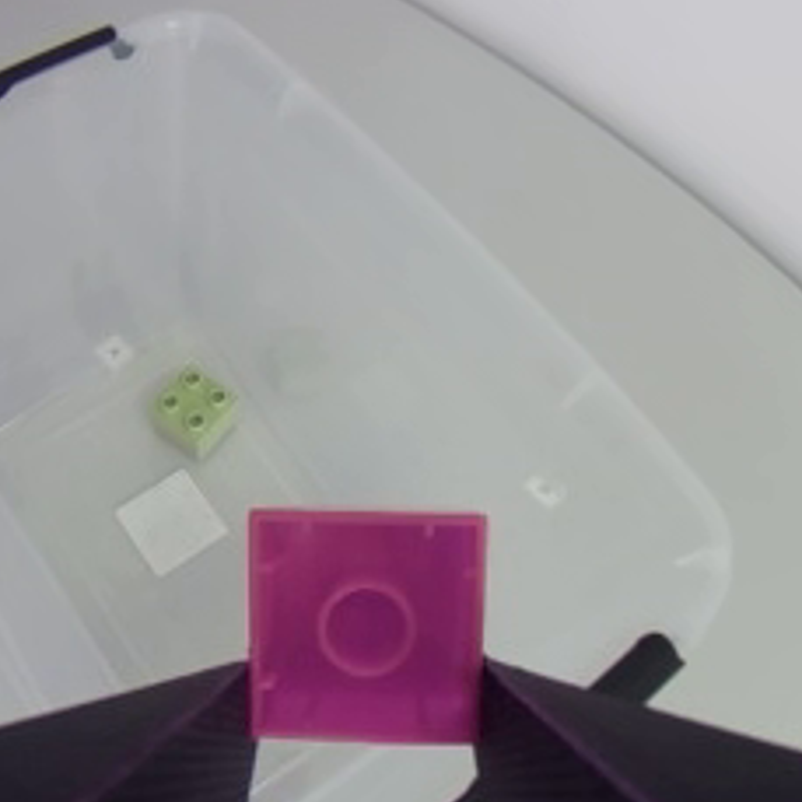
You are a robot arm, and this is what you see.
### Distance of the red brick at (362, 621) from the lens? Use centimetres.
10.1

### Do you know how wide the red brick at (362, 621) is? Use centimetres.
3.0

